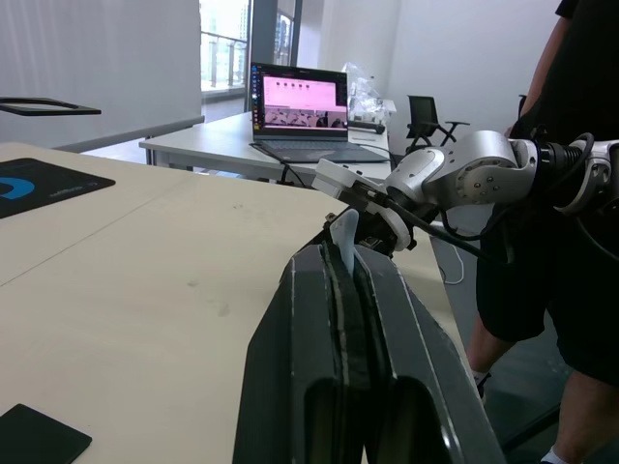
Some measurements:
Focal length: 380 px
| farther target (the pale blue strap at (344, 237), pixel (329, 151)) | Pixel (329, 151) |
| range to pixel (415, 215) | 33.1 cm |
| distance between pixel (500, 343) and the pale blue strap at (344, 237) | 107.5 cm |
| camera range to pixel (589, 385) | 79.5 cm |
